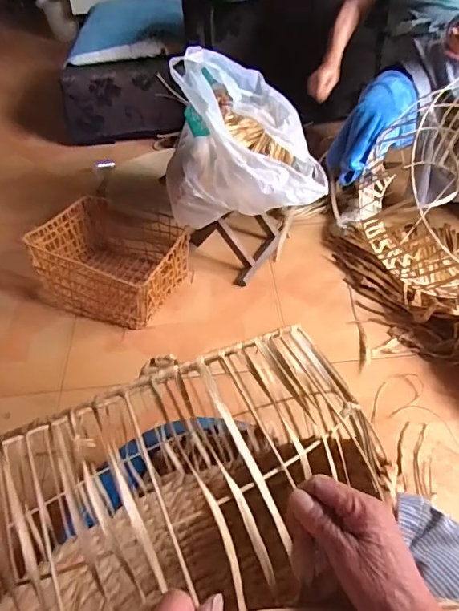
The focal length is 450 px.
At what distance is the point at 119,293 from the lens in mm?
1247

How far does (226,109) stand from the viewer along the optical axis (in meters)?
1.275

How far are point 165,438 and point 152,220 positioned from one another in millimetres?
725

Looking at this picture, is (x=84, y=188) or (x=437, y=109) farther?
(x=84, y=188)

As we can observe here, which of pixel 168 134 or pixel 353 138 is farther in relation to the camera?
pixel 168 134

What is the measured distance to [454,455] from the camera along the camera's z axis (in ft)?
3.153

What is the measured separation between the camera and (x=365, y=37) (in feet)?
5.346

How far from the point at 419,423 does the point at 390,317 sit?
32.6 centimetres

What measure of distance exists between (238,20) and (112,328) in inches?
49.56

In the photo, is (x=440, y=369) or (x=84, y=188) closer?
(x=440, y=369)

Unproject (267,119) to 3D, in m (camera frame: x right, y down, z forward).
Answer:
(0.104, -0.507, 1.223)

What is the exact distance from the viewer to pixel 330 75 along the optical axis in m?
1.333

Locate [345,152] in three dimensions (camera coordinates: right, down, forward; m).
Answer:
(0.323, -0.425, 1.248)

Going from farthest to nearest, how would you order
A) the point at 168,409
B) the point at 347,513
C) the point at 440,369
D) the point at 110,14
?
the point at 110,14
the point at 440,369
the point at 168,409
the point at 347,513

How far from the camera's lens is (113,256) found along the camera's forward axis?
4.646 ft

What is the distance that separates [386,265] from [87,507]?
982 mm

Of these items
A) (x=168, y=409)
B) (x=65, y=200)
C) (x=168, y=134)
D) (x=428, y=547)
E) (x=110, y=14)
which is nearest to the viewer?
(x=428, y=547)

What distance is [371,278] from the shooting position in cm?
131.5

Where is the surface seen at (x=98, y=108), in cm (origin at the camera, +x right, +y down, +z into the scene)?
(-52.3, -78.5, 178.6)

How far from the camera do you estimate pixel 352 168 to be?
1213mm

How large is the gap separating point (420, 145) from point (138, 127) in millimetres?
1109

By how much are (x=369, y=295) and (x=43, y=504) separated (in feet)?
3.170

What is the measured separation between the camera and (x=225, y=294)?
132.6 cm
